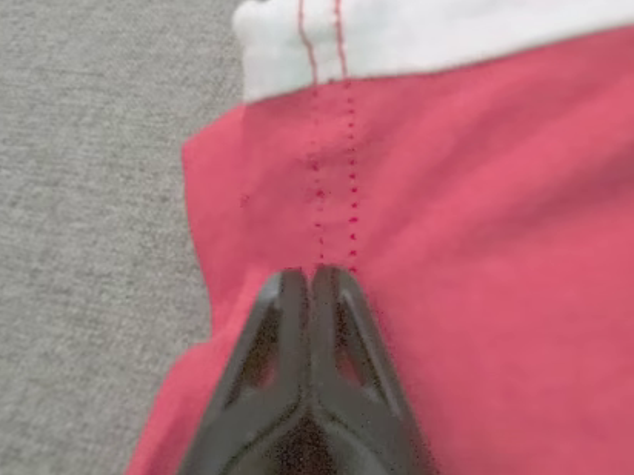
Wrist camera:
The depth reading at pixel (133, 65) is 0.16 m.
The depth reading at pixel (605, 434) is 0.09 m.
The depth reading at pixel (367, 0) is 0.14 m.
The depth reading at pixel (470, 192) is 0.12 m.
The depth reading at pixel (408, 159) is 0.12 m.
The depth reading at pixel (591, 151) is 0.11 m.
